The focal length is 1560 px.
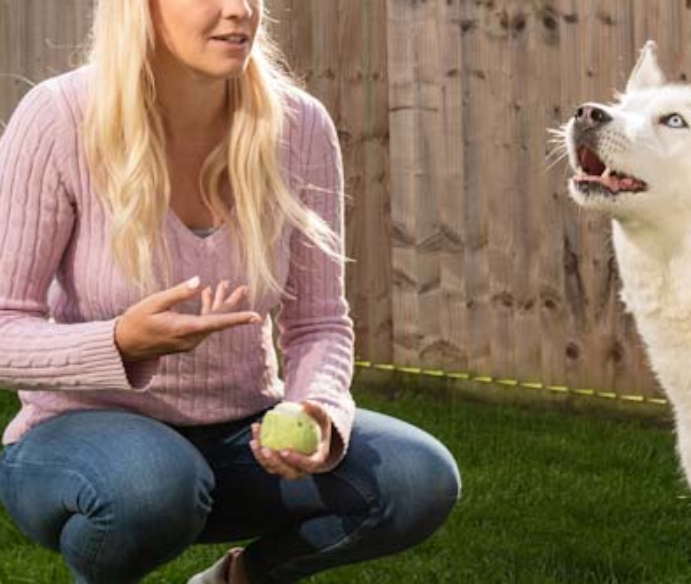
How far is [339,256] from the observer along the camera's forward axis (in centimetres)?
342

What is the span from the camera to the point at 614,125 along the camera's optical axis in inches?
107

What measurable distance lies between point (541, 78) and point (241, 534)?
2956 millimetres

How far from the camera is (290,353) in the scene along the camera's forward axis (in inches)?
134

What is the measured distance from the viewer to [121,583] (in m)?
3.07

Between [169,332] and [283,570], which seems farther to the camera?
[283,570]

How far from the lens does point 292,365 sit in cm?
333

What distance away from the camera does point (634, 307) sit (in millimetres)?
2821

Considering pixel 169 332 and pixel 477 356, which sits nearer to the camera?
pixel 169 332

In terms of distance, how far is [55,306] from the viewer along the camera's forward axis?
10.5 ft

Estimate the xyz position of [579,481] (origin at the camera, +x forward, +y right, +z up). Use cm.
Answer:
(492, 73, -59)

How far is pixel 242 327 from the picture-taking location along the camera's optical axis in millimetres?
3251

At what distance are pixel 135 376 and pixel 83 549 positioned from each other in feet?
1.13

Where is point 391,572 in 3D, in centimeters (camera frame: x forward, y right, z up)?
(402, 12, -71)

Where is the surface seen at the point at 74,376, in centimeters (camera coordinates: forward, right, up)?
(293, -51, -16)

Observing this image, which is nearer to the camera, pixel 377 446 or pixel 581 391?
pixel 377 446

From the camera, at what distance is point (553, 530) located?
4418mm

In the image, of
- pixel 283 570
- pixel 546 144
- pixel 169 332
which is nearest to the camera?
pixel 169 332

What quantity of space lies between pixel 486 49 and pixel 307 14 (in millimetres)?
738

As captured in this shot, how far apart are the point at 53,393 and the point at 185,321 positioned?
56 cm

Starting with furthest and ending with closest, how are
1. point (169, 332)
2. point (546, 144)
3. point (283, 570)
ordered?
point (546, 144) > point (283, 570) > point (169, 332)

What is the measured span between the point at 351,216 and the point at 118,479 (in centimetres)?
330

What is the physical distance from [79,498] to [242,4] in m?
1.00
